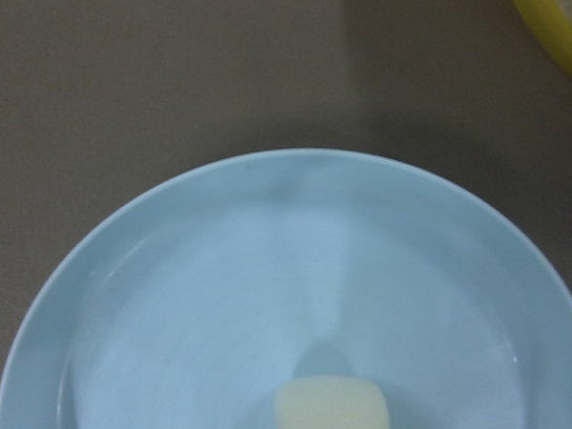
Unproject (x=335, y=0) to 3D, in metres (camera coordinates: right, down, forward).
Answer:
(0.020, -0.085, 0.194)

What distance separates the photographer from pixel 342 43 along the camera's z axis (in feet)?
0.637

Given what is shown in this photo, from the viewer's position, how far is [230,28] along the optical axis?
0.650 feet

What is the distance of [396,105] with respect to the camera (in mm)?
193

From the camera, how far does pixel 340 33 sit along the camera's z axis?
0.637 feet

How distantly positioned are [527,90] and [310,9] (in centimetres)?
9.2

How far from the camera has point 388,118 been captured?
0.634ft

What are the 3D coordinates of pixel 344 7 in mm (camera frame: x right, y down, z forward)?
(23, -82, 193)

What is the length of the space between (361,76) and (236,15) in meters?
0.057

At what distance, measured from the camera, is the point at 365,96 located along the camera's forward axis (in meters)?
0.194

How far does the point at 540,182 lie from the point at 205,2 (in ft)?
0.500

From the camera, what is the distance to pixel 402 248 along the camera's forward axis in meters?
0.183

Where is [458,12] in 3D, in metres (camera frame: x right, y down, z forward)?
(0.068, -0.080, 0.190)

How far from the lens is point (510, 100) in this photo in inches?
7.50

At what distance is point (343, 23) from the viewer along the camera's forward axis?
0.635ft

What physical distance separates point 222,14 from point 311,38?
3.8cm

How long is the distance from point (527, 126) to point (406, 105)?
48mm
